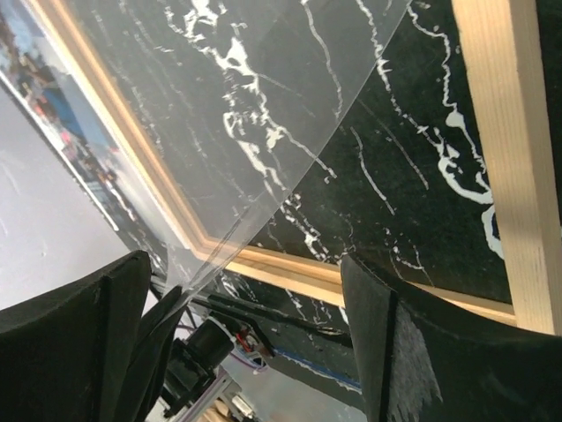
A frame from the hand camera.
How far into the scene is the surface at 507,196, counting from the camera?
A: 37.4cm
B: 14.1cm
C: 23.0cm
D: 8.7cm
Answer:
B: 14.1cm
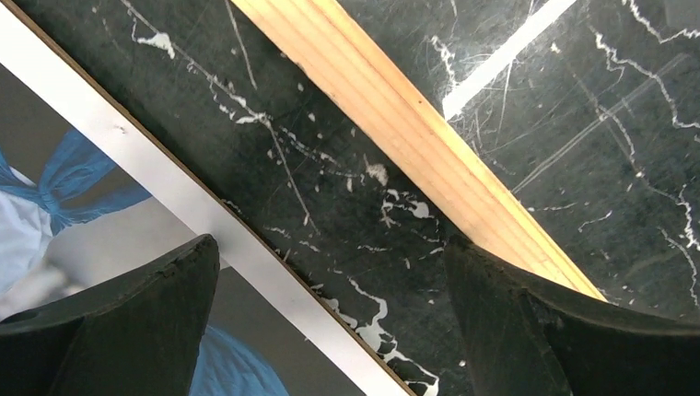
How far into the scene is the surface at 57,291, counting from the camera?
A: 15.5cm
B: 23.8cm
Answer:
A: 15.5cm
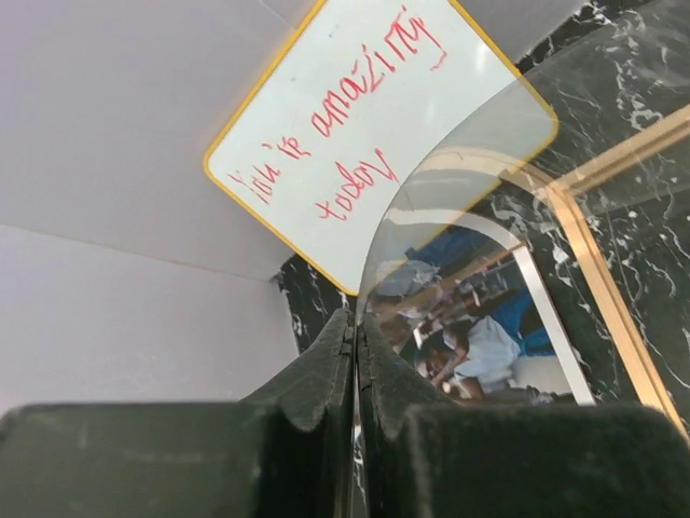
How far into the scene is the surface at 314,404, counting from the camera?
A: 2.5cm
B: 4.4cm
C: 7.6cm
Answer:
C: 7.6cm
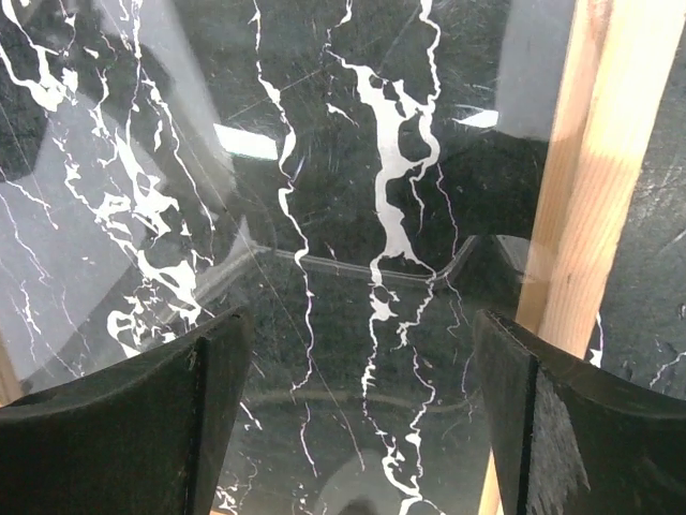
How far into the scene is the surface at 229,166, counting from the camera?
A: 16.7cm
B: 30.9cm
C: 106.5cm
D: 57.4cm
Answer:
A: 16.7cm
